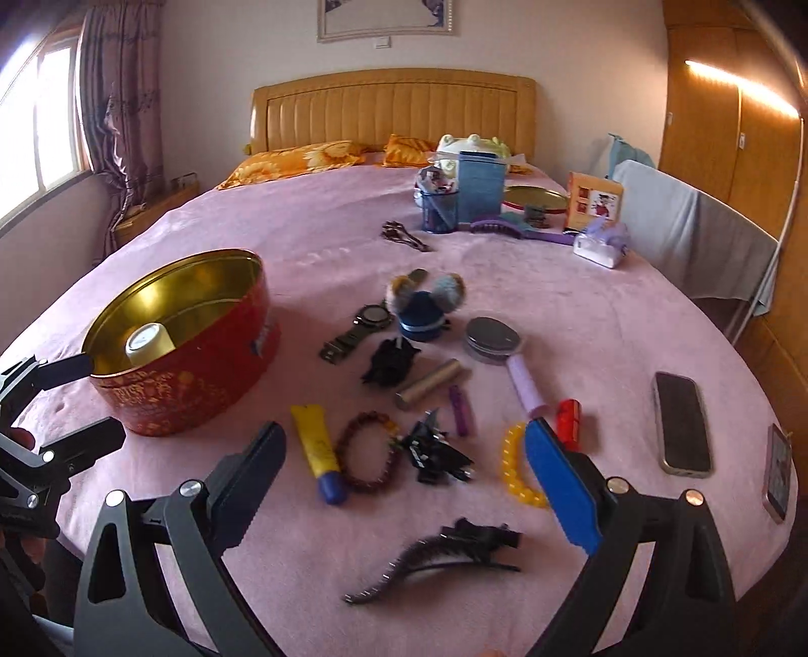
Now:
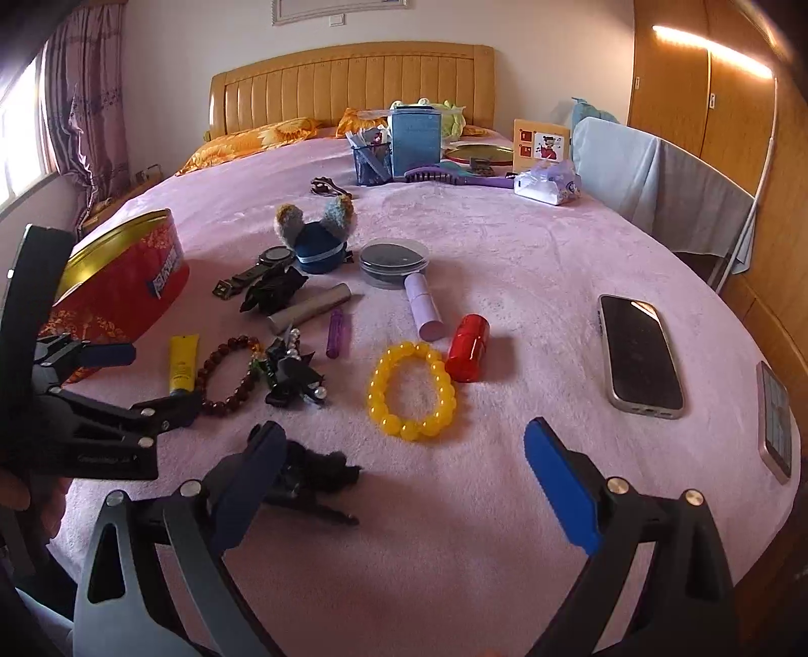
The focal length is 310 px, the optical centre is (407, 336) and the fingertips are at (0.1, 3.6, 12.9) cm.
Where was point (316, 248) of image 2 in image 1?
[423, 319]
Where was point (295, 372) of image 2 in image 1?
[447, 457]
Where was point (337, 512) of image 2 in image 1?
[506, 565]
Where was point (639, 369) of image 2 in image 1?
[681, 439]
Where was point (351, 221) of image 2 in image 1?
[464, 298]
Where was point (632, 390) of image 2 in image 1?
[676, 457]
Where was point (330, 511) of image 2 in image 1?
[501, 567]
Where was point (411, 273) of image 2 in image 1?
[513, 353]
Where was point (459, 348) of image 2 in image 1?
[565, 431]
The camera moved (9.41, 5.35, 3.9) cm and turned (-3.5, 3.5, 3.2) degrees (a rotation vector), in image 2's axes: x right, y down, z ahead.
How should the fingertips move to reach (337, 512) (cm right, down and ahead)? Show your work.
In image 1: (506, 565)
Lens distortion: too large to triangulate
Depth ≈ 12.8 cm
Right of the camera ≈ -3.3 cm
Down from the camera ≈ 8.4 cm
From the fingertips = (right, down, depth) - fingertips = (-3.3, 8.4, 12.8) - (0.1, 3.6, 12.9) = (-3.4, 4.8, -0.1) cm
Between the fingers? no
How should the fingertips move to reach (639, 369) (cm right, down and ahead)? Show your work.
In image 1: (681, 439)
Lens distortion: too large to triangulate
Depth ≈ 20.1 cm
Right of the camera ≈ 19.0 cm
Down from the camera ≈ 2.7 cm
From the fingertips = (right, down, depth) - fingertips = (19.0, 2.7, 20.1) - (0.1, 3.6, 12.9) = (18.9, -0.9, 7.2) cm
Between the fingers? no
